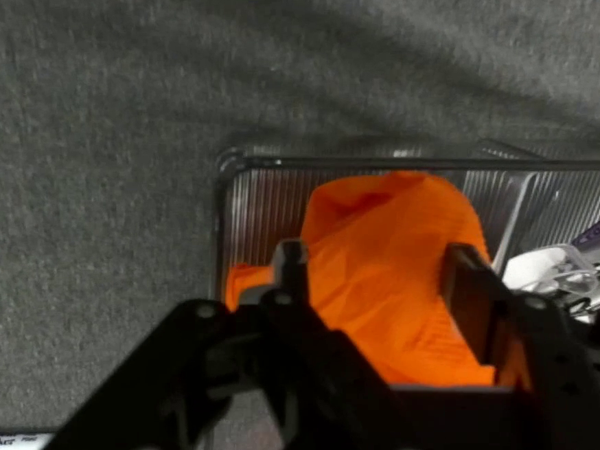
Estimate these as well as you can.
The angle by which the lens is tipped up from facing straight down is 31 deg.
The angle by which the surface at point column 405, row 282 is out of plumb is 54 deg.
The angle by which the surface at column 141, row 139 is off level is 0 deg.
